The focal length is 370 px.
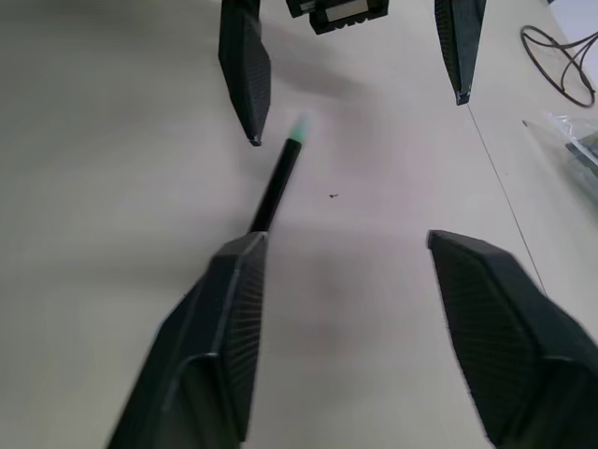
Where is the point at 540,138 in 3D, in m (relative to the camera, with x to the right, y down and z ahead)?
(0.290, -0.100, 0.432)

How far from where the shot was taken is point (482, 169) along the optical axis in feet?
1.128

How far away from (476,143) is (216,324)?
367mm

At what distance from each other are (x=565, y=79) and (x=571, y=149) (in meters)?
0.237

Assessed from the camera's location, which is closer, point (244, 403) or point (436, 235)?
point (244, 403)

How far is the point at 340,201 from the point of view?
22.9cm

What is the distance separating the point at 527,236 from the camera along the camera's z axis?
12.73 inches

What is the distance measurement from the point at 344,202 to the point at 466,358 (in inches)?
6.20

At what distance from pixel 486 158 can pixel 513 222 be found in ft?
0.228

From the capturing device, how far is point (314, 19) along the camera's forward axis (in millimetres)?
202

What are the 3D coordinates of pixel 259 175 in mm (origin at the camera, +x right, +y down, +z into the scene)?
(-20, -28, 212)

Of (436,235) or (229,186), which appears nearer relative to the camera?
(436,235)

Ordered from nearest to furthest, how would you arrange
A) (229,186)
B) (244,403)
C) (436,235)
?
(244,403)
(436,235)
(229,186)

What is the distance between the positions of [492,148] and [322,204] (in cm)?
24.4

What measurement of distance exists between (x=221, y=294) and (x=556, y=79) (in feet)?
2.213

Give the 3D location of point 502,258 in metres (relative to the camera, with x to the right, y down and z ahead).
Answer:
(0.042, 0.007, 0.074)

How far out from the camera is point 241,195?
0.200 metres

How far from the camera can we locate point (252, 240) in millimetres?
89

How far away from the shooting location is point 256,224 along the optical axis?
193mm

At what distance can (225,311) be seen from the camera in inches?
2.54

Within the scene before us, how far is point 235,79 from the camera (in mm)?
147

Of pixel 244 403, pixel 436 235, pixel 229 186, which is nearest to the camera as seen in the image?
pixel 244 403
